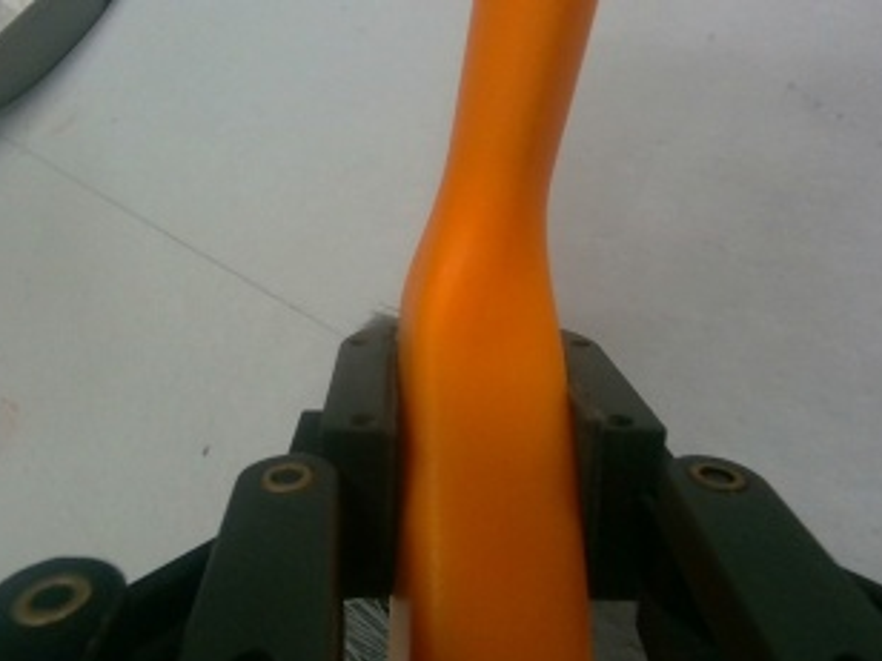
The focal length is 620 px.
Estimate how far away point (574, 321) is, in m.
0.131
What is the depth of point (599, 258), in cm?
13.2
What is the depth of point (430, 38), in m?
0.180
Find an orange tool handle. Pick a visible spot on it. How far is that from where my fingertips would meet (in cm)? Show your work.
Where the fingertips would meet: pixel (457, 379), depth ~ 11.2 cm
Orange tool handle: pixel (491, 628), depth ~ 6.8 cm
Ahead = object depth - fingertip depth = 6.8 - 11.2 = -4.4 cm
Right of the fingertips ~ 0.0 cm
Down from the fingertips ~ 2.5 cm
Straight-line distance = sqrt(ahead**2 + right**2 + down**2) = sqrt((-4.4)**2 + 0.0**2 + 2.5**2) = 5.1 cm
